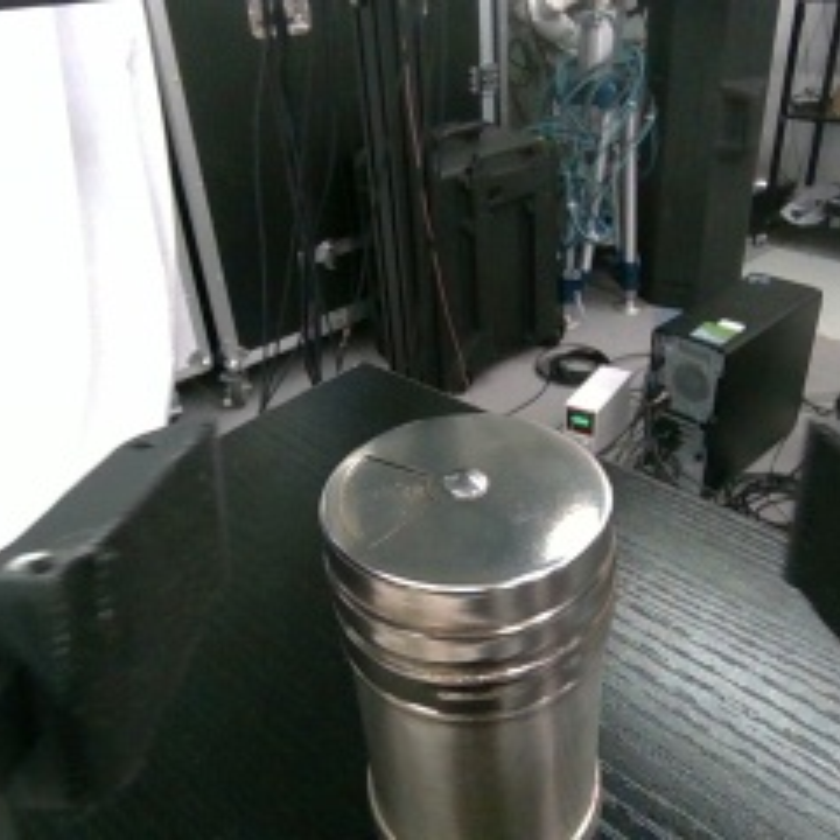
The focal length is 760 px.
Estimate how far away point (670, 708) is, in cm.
16.5
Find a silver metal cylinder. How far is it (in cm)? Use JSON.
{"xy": [467, 505], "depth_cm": 10.4}
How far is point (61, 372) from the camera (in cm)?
161.3
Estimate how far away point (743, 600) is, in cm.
19.1
